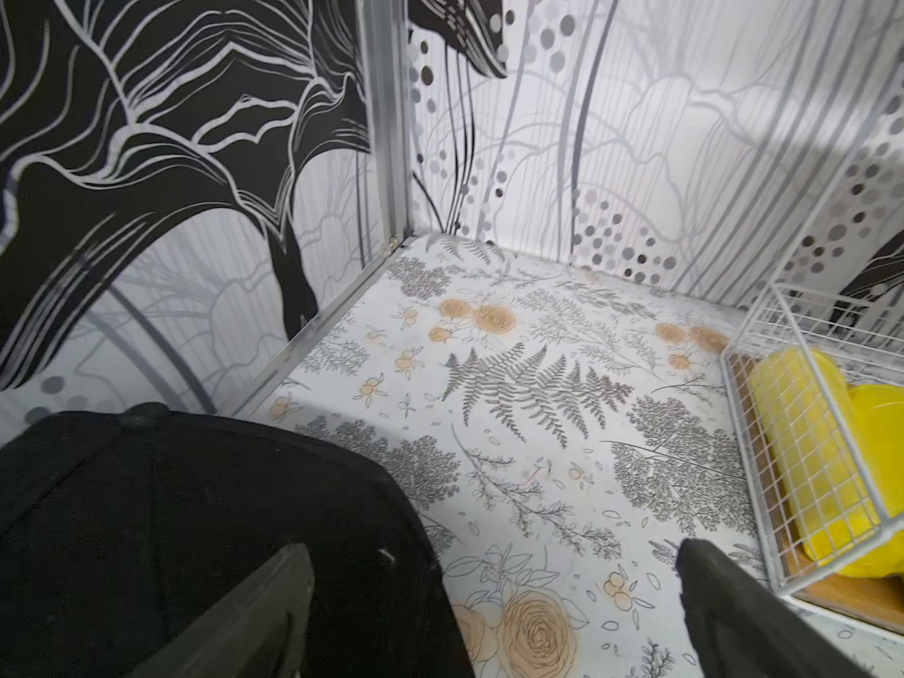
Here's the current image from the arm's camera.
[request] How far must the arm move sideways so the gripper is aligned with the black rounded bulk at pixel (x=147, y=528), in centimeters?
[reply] The side-to-side move that centers the gripper on the black rounded bulk at pixel (x=147, y=528) is 10.9 cm to the left.
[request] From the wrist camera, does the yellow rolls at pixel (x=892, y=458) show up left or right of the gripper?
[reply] To line up with the yellow rolls at pixel (x=892, y=458), the gripper must shift right.
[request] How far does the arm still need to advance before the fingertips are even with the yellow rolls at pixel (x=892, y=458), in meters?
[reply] Along the tool axis, the yellow rolls at pixel (x=892, y=458) sits beyond the tool tip by 0.119 m.
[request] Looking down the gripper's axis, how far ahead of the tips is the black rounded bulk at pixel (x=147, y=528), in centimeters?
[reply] In the pointing direction, the distance still to close between the jaws and the black rounded bulk at pixel (x=147, y=528) is 2.1 cm.
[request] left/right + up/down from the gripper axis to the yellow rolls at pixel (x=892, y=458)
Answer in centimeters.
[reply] To center the yellow rolls at pixel (x=892, y=458) on the tool axis, the gripper moves 25.1 cm to the right and 8.1 cm down.
